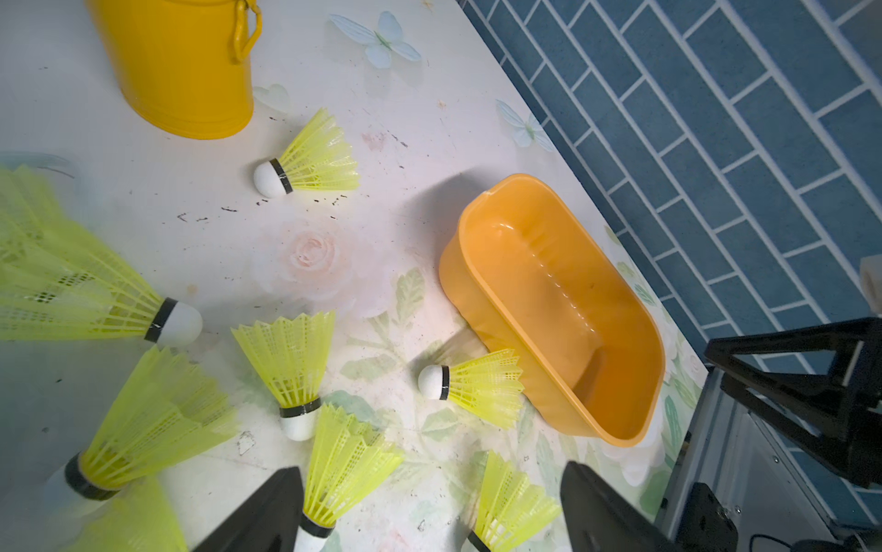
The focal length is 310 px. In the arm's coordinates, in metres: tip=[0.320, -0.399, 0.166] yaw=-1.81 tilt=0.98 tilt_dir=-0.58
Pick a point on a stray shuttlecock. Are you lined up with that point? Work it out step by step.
Stray shuttlecock: pixel (479, 384)
Where the gripper would land if lowered straight down: (352, 456)
Error right in the image ≈ 0.105 m
Error up in the image ≈ 0.048 m
Image right, in the arm's axes = (cos(yaw), sin(yaw)) = (cos(-1.81), sin(-1.81)) = (-0.237, -0.972)
Image up, in the arm's axes = (-sin(yaw), cos(yaw)) = (0.972, -0.237)
Move = error right * image right + error up * image up = 0.105 * (-0.237, -0.972) + 0.048 * (0.972, -0.237) = (0.022, -0.113) m
Goal = tip + move = (0.320, -0.399) + (0.022, -0.113) = (0.342, -0.512) m
Distance to move = sqrt(0.022^2 + (-0.113)^2) = 0.115 m
Lined up (within 0.02 m)? 0.115 >= 0.02, so no
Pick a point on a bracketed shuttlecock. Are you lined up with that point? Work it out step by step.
Bracketed shuttlecock: pixel (353, 461)
Where the gripper would land if lowered straight down: (352, 456)
Error right in the image ≈ 0.000 m
Error up in the image ≈ -0.002 m
Image right, in the arm's axes = (cos(yaw), sin(yaw)) = (cos(-1.81), sin(-1.81)) = (-0.237, -0.972)
Image up, in the arm's axes = (-sin(yaw), cos(yaw)) = (0.972, -0.237)
Move = error right * image right + error up * image up = 0.000 * (-0.237, -0.972) + (-0.002) * (0.972, -0.237) = (-0.002, 0.000) m
Goal = tip + move = (0.320, -0.399) + (-0.002, 0.000) = (0.318, -0.399) m
Distance to move = sqrt((-0.002)^2 + 0.000^2) = 0.002 m
Lined up (within 0.02 m)? 0.002 < 0.02, so yes
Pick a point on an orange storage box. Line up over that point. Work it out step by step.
Orange storage box: pixel (537, 290)
Where the gripper would land if lowered straight down: (352, 456)
Error right in the image ≈ 0.213 m
Error up in the image ≈ 0.160 m
Image right, in the arm's axes = (cos(yaw), sin(yaw)) = (cos(-1.81), sin(-1.81)) = (-0.237, -0.972)
Image up, in the arm's axes = (-sin(yaw), cos(yaw)) = (0.972, -0.237)
Move = error right * image right + error up * image up = 0.213 * (-0.237, -0.972) + 0.160 * (0.972, -0.237) = (0.105, -0.245) m
Goal = tip + move = (0.320, -0.399) + (0.105, -0.245) = (0.425, -0.644) m
Distance to move = sqrt(0.105^2 + (-0.245)^2) = 0.267 m
Lined up to begin with (within 0.02 m)? 0.267 >= 0.02, so no
